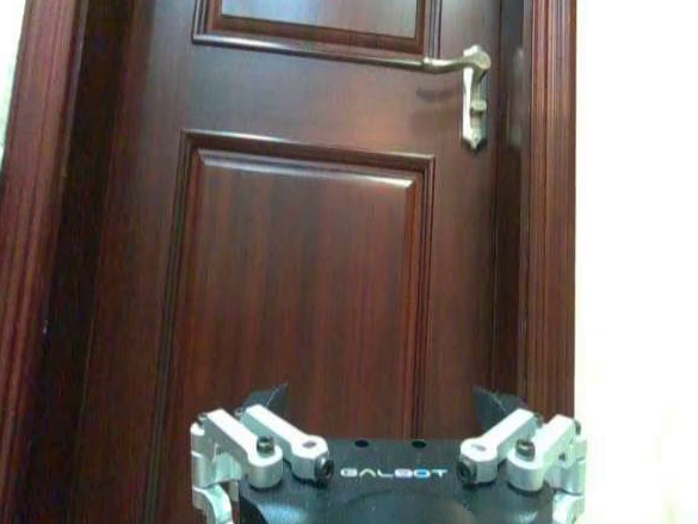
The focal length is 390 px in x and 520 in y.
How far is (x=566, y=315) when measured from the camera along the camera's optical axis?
540mm

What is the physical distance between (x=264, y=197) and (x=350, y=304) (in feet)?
0.673

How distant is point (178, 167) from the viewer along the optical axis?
0.682 meters

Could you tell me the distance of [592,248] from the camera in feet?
1.879

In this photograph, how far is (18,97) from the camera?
574 mm

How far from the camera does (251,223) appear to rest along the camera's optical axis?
2.219 ft

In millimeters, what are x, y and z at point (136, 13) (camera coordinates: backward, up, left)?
(-708, 335, 381)

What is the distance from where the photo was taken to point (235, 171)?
0.685 m

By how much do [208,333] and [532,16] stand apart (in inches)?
25.86

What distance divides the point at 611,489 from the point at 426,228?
40.0cm

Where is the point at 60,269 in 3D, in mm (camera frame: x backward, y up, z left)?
(-581, -8, 424)

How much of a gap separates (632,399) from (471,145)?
390 mm

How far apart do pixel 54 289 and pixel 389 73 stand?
59.2 cm

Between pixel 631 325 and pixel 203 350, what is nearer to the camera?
pixel 631 325

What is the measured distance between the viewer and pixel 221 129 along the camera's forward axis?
0.690 m

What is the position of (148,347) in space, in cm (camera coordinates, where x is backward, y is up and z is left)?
(-65.1, -10.7, 33.2)

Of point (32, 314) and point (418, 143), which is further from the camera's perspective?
point (418, 143)

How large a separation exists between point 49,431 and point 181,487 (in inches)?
7.77

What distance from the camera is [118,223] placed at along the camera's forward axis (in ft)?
2.190

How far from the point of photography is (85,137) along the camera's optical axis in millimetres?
614
